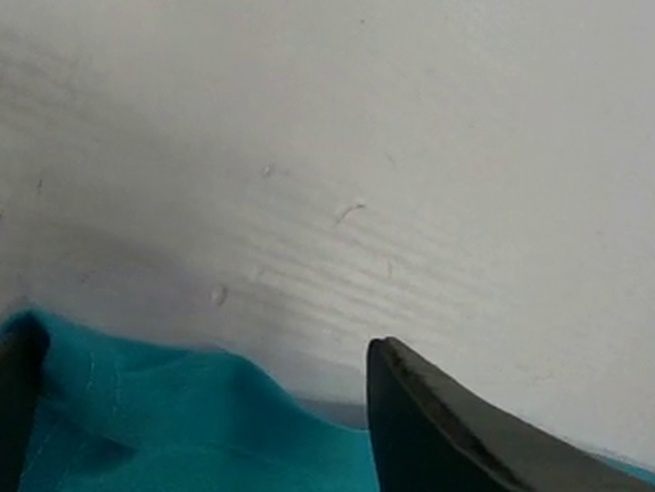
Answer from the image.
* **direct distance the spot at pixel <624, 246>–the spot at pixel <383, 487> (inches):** 5.5
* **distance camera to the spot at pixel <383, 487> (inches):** 5.4
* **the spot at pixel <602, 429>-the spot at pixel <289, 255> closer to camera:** spot at pixel <289, 255>
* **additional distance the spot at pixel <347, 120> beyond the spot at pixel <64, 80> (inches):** 1.5
